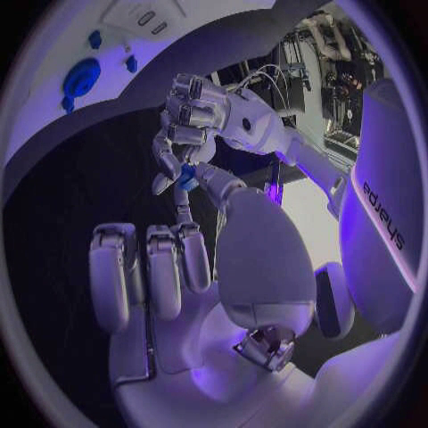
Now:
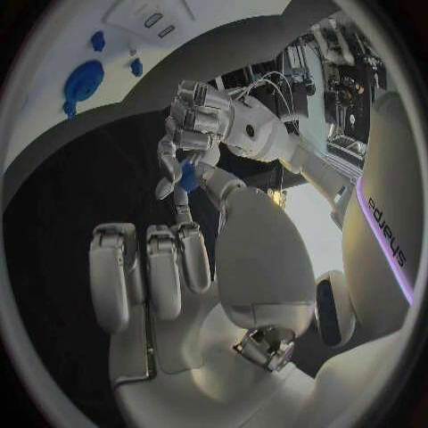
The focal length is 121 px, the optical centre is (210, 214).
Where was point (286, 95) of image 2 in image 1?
[282, 91]
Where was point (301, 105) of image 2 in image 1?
[298, 99]
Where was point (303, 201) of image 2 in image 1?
[300, 196]
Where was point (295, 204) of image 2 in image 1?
[291, 197]
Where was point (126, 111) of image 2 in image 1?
[121, 108]
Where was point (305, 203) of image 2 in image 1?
[302, 198]
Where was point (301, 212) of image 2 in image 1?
[298, 207]
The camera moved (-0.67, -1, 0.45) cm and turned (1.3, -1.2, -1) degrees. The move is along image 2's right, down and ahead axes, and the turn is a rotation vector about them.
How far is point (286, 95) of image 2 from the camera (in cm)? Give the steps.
Match in image 1: (282, 91)
Lens distortion: too large to triangulate
Depth by eye ~ 86.4 cm
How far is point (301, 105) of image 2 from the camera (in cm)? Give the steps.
Match in image 1: (298, 99)
Lens distortion: too large to triangulate
Depth by eye ~ 82.5 cm
